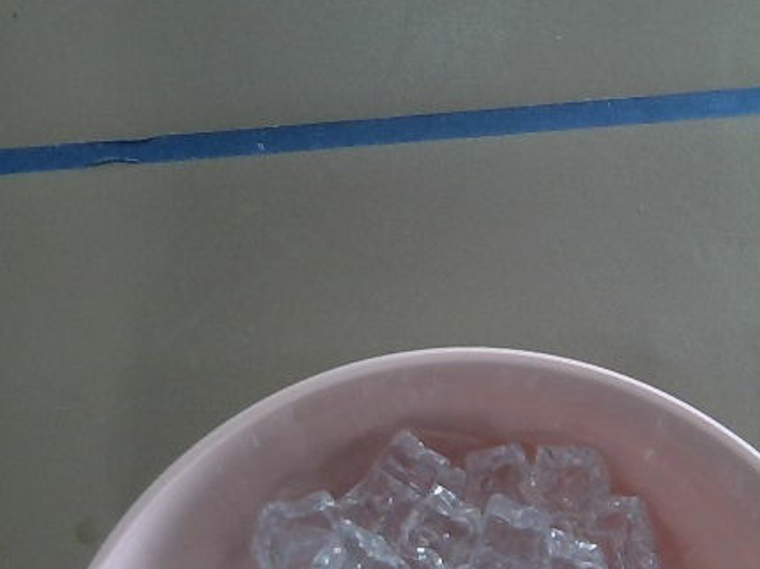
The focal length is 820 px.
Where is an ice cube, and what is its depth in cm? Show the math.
Location: (511, 546)
Endpoints: (483, 529), (548, 550)
Span in pixels = sqrt((548 - 483)**2 + (550 - 529)**2) = 68 px
Actual span ~ 2.0 cm
Distance from the camera = focal length * actual span / span in pixels = 820 * 2.0 / 68 = 24.1 cm
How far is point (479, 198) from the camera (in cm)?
29.9
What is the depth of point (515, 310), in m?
0.294
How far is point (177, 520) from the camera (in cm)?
20.7
